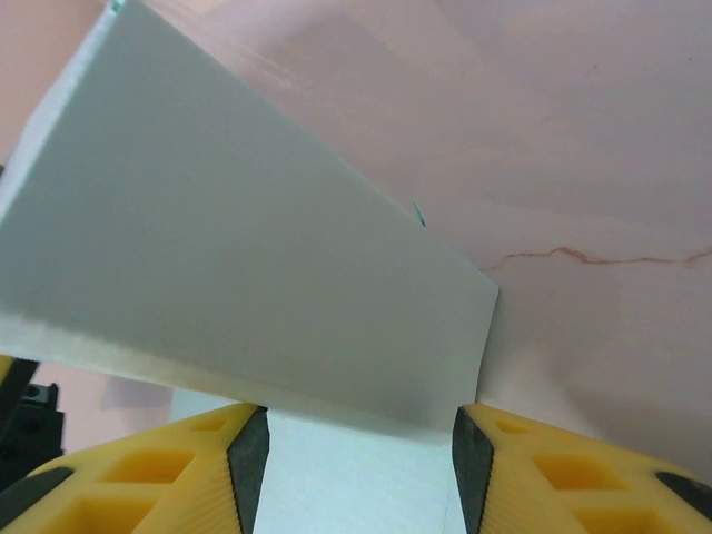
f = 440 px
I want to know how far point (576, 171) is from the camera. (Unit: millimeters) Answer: 106 millimeters
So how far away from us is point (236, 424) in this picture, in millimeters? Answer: 79 millimeters
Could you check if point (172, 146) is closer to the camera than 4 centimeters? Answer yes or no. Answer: no
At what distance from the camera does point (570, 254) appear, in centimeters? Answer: 10.5 centimeters
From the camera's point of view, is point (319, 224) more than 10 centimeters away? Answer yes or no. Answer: no
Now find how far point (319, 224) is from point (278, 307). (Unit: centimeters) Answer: 1.5 centimeters
